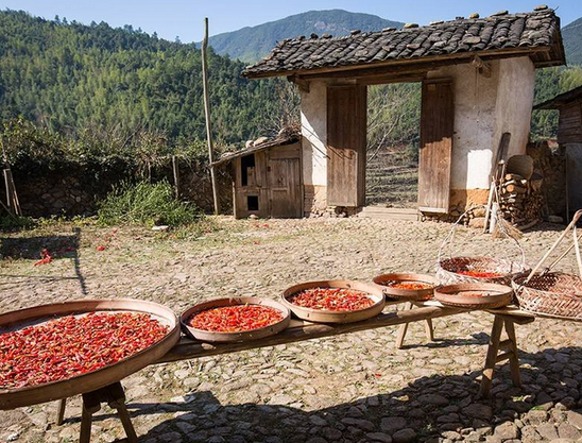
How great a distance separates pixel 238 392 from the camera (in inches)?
133

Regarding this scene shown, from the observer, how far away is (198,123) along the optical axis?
107 ft

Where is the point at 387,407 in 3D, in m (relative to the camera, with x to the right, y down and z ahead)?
(0.67, 1.29, 3.09)

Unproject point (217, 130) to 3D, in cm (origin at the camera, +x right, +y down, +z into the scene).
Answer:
(-487, -602, 2981)

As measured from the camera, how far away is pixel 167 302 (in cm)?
545

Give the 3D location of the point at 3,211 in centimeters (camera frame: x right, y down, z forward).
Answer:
(-770, -25, 1213)

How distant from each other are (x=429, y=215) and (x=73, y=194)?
10.1 meters

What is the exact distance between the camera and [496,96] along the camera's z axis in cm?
892

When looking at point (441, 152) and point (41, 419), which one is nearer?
point (41, 419)

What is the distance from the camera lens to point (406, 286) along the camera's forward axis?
135 inches

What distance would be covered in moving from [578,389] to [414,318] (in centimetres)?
143

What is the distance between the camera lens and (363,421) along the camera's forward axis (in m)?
2.94

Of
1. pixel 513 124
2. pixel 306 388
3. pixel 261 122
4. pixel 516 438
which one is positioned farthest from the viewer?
pixel 261 122

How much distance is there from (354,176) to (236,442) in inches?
338

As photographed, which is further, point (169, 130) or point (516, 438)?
point (169, 130)

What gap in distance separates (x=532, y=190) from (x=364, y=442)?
8457 millimetres

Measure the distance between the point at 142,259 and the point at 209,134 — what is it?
19.8ft

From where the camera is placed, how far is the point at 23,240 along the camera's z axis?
9.71 meters

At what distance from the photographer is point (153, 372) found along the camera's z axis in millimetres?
3744

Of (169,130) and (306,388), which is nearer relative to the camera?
(306,388)

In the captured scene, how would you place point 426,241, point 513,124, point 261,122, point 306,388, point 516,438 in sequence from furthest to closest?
point 261,122
point 513,124
point 426,241
point 306,388
point 516,438

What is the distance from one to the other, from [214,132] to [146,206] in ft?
65.3

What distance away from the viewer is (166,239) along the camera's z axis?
9.71 m
